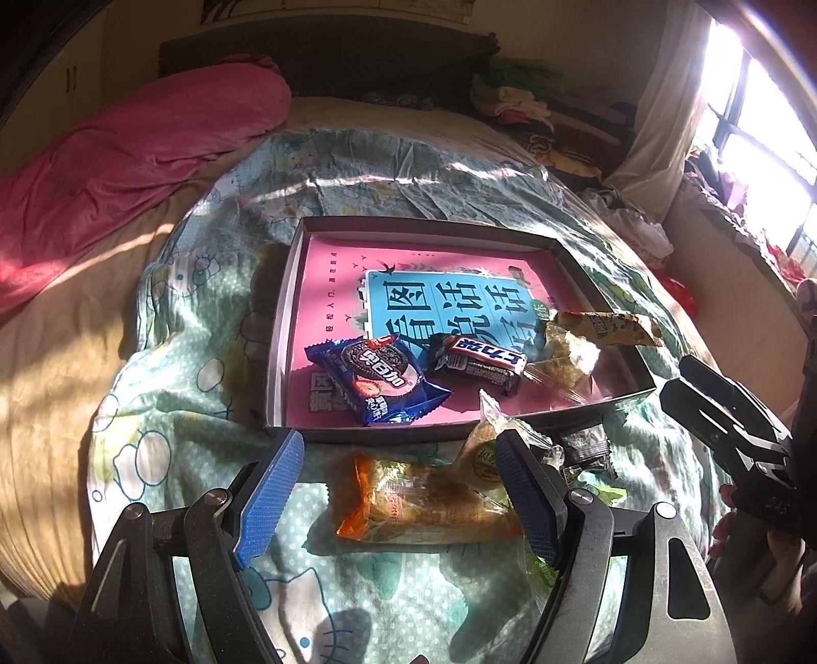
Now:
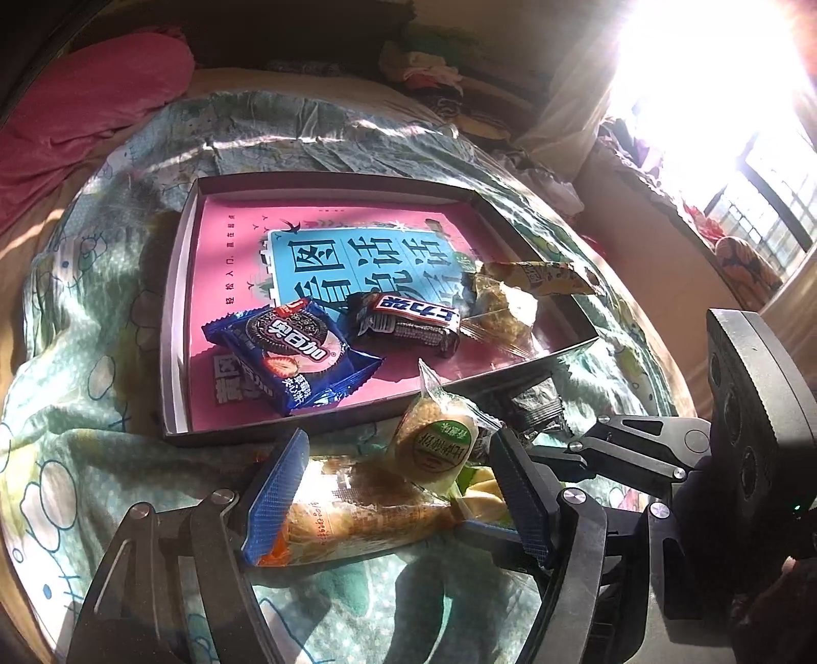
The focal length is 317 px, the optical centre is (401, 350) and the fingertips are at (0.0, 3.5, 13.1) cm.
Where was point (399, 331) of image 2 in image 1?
[469, 370]
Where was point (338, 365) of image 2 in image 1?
[413, 393]
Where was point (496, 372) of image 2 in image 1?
[551, 412]
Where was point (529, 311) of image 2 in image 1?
[589, 361]
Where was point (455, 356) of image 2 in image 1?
[518, 396]
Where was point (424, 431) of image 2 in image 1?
[482, 447]
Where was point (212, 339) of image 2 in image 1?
[311, 359]
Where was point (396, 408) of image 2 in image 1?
[458, 433]
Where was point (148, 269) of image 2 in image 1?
[258, 293]
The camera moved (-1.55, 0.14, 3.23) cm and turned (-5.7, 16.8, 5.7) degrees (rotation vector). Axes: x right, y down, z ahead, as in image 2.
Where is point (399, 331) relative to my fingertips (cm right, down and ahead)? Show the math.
Same point in image 1: (469, 370)
Lens distortion: too large to triangulate
Depth ~ 18.6 cm
Right of the camera = (x - centre x) * depth / focal length = (399 - 401) * 18.6 / 317 = -0.1 cm
Down from the camera = (y - centre y) * depth / focal length = (331 - 350) * 18.6 / 317 = -1.1 cm
From the fingertips = (right, down, depth) - fingertips = (-0.1, -1.1, 18.6) - (0.0, 3.5, 13.1) = (-0.1, -4.6, 5.5) cm
Between the fingers? no
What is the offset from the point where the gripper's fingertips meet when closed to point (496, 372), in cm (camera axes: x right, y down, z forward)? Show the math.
Same point in image 1: (551, 412)
Lens distortion: too large to triangulate
Depth ~ 17.1 cm
Right of the camera ~ 5.3 cm
Down from the camera ~ 1.2 cm
From the fingertips = (right, down, depth) - fingertips = (5.3, 1.2, 17.1) - (0.0, 3.5, 13.1) = (5.3, -2.3, 4.0) cm
Between the fingers? no
